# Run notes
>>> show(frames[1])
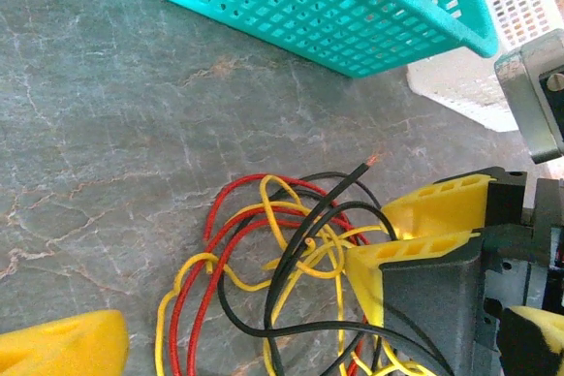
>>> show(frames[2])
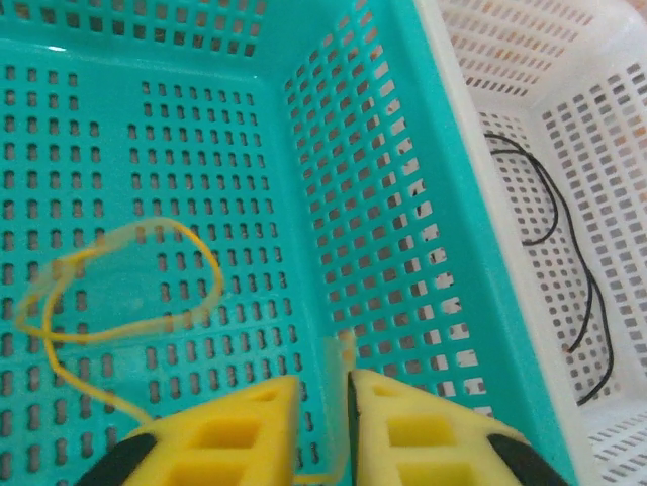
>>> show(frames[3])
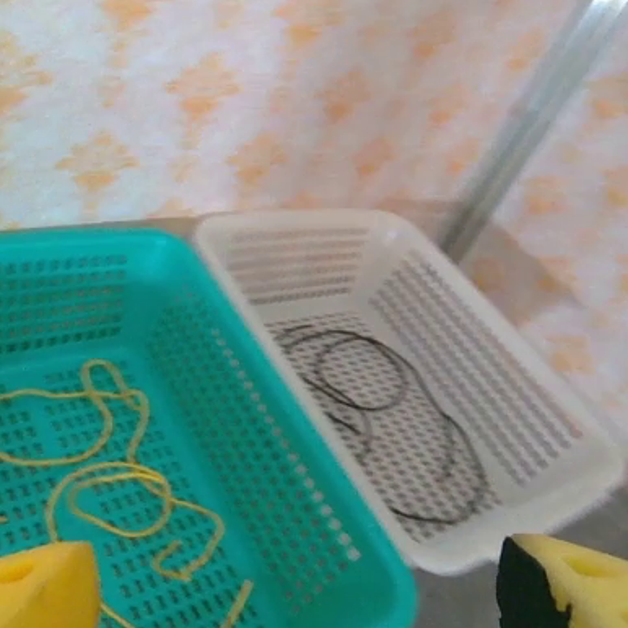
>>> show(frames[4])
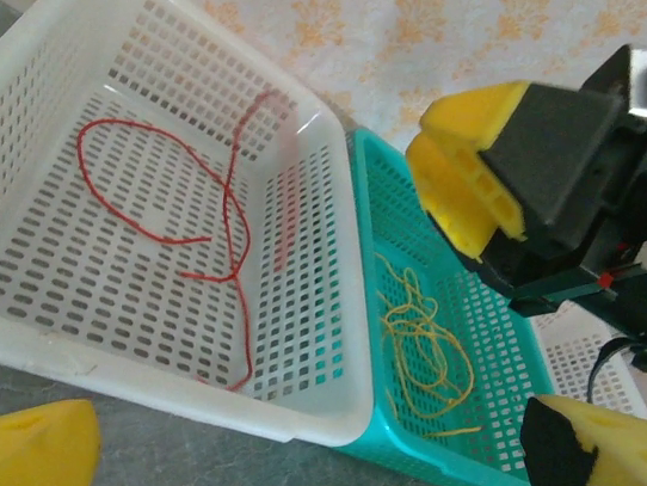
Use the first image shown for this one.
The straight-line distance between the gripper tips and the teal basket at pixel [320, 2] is 195 millimeters.
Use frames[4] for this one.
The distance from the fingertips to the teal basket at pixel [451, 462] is 256 millimeters.
